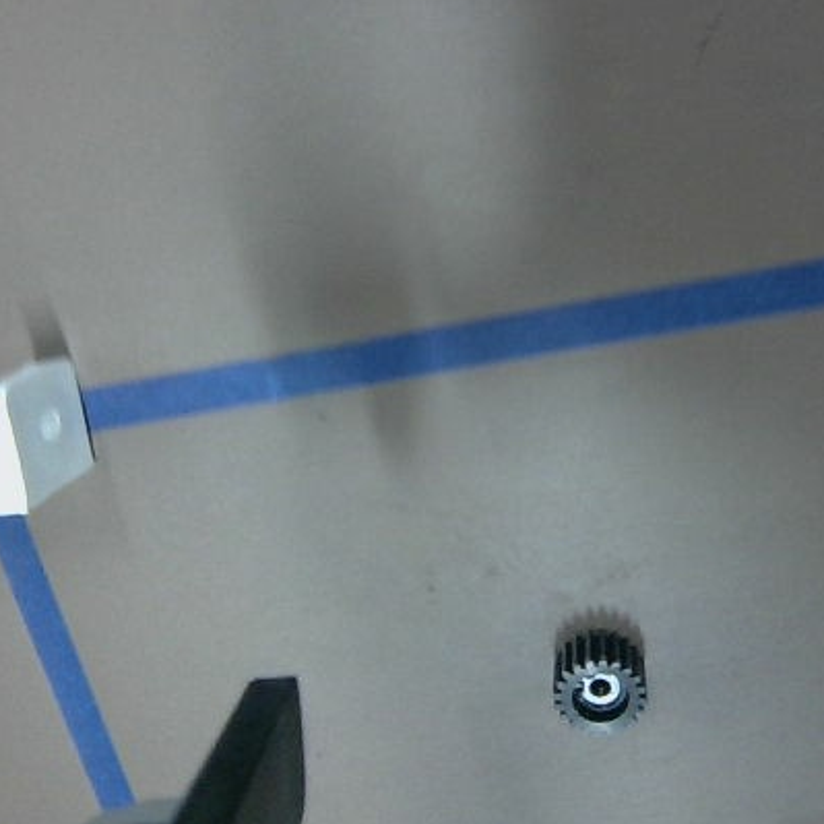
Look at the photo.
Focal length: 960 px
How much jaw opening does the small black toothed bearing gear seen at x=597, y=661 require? Looks like 2.1 cm.
